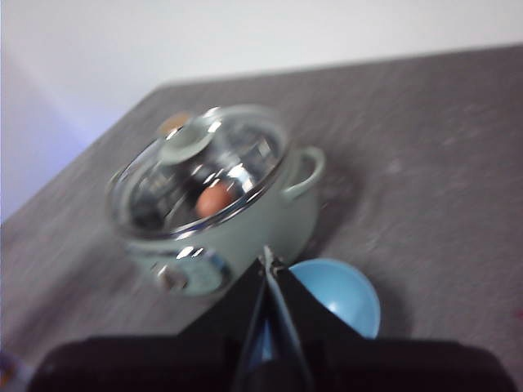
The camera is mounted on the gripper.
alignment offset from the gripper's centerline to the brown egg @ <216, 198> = left: 6.5 centimetres, down: 10.4 centimetres
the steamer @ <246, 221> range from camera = 36.9 centimetres
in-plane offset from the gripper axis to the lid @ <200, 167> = left: 9.6 centimetres, down: 8.3 centimetres
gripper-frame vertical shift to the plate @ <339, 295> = down: 16.5 centimetres
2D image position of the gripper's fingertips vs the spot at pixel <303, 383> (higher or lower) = higher
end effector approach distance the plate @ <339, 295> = 20.6 centimetres
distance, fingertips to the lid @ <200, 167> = 41.5 centimetres
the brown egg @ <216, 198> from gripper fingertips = 34.7 centimetres
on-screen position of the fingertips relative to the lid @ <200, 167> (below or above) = below
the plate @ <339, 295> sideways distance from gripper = right: 7.5 centimetres
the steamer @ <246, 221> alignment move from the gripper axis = left: 2.1 centimetres, down: 8.6 centimetres
